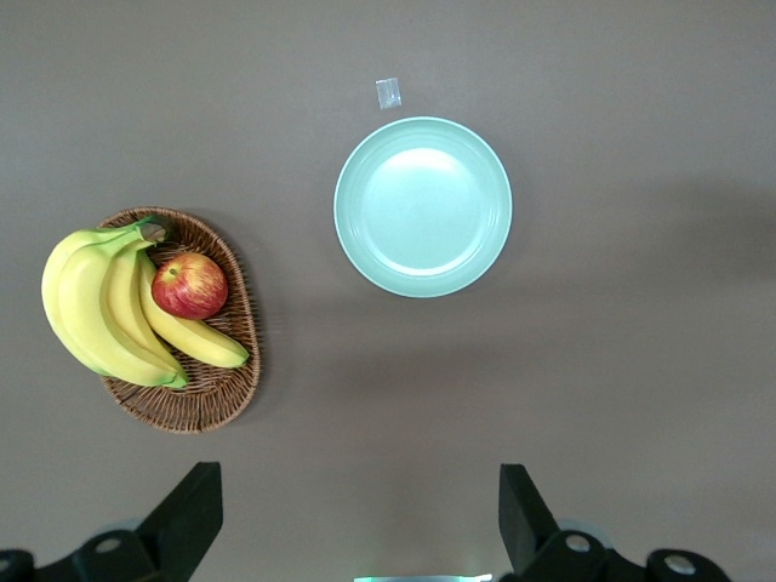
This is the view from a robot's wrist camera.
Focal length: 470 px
Roughly where is the red-yellow apple relative to the camera, in centimetres? Use x right, y down, z forward for the axes and give x, y, z.
[-21.5, -0.9, 49.9]

